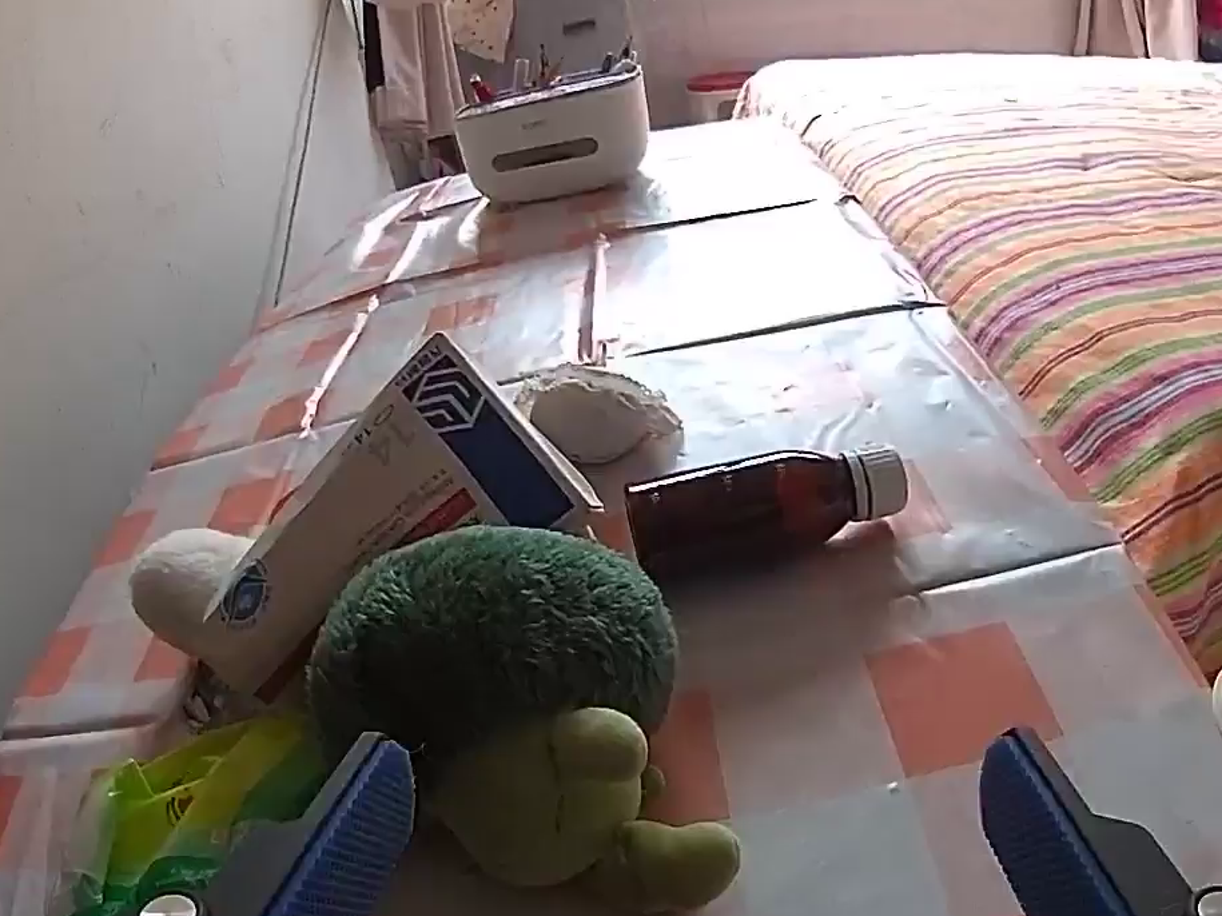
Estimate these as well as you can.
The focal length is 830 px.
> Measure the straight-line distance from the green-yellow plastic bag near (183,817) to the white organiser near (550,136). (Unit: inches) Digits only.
29.3
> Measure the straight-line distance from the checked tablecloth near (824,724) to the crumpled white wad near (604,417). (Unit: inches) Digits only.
7.4
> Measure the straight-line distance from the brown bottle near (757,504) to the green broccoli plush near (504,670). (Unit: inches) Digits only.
5.9
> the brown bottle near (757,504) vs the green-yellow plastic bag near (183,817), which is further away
brown bottle
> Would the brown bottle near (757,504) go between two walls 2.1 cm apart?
No
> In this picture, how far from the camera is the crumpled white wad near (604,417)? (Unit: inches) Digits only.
15.3
